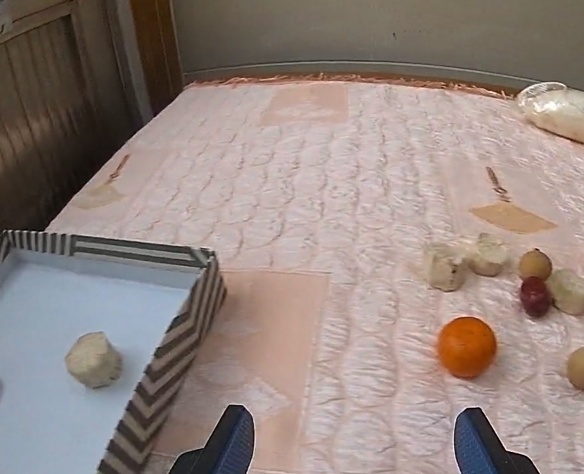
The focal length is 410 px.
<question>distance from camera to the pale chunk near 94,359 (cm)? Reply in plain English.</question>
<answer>The picture puts the pale chunk near 94,359 at a depth of 20.2 centimeters.</answer>
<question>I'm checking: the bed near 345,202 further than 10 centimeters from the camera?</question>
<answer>yep</answer>
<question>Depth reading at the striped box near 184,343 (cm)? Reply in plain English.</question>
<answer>Seen from the camera, the striped box near 184,343 lies at a depth of 20.8 centimeters.</answer>
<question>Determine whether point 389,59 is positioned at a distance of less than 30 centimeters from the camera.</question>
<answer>nope</answer>
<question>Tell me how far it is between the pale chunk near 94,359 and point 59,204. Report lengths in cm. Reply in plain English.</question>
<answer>Taking depth into account, the pale chunk near 94,359 and point 59,204 are 44.7 centimeters apart.</answer>
